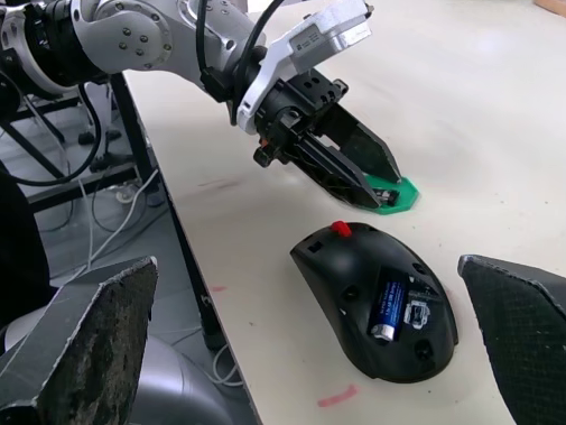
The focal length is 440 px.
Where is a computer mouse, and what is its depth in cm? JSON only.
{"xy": [382, 301], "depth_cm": 21.4}
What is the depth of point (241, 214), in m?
0.312
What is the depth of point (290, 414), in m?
0.198
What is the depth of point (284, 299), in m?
0.251
